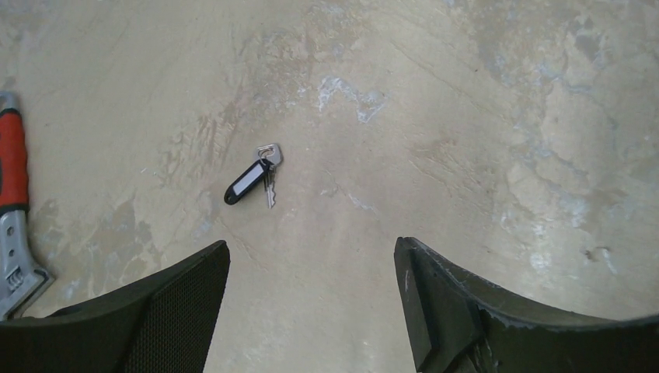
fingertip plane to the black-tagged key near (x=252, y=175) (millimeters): 108
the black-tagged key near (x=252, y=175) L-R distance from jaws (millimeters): 58 left
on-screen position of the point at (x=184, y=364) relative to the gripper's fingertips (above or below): below
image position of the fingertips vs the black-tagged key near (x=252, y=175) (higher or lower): lower
